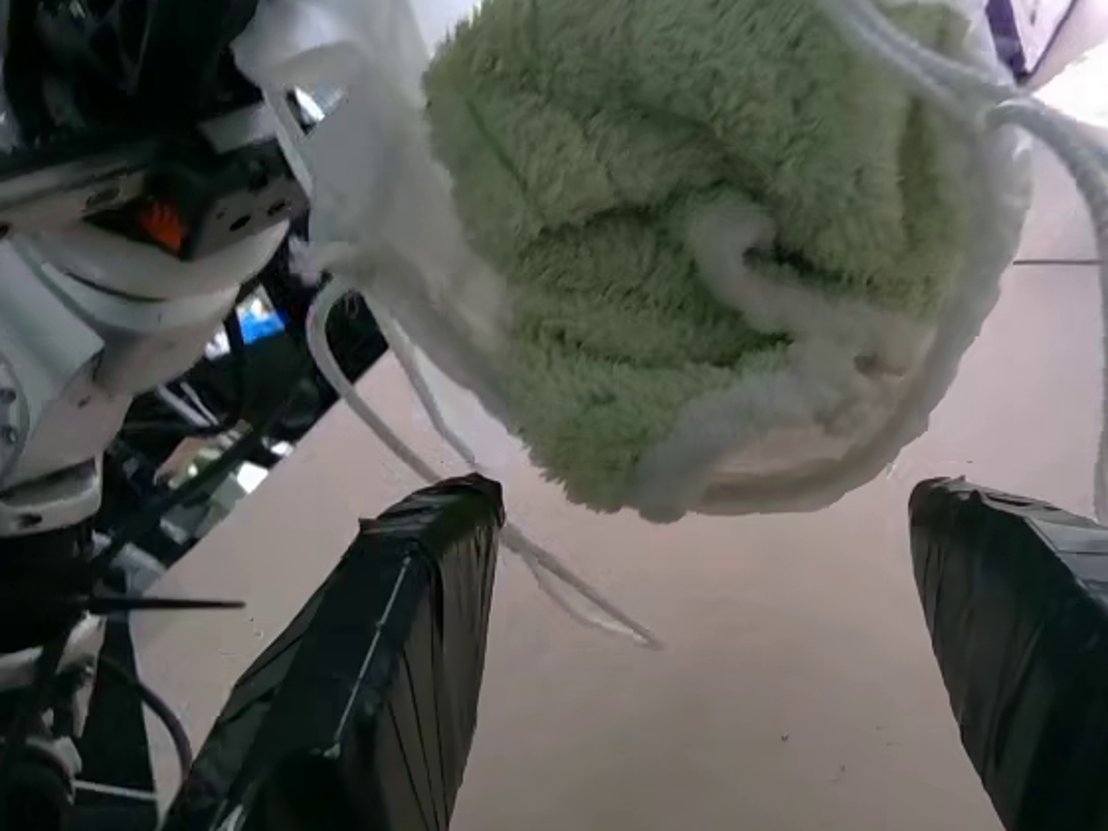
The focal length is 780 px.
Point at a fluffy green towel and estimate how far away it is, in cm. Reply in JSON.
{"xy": [614, 95], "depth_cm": 8.7}
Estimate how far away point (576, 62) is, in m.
0.09
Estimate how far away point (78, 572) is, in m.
0.23
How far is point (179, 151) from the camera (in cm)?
16.0
